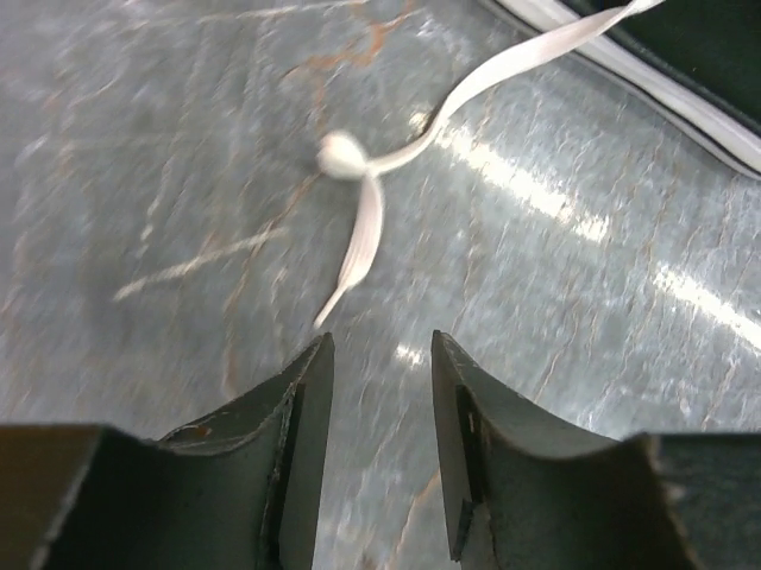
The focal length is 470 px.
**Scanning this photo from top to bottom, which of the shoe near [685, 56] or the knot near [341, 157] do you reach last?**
The knot

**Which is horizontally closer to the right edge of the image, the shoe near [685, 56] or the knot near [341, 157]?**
The shoe

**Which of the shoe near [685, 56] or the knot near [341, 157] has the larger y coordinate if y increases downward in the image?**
The knot

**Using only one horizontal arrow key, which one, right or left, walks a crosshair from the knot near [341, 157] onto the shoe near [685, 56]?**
Right

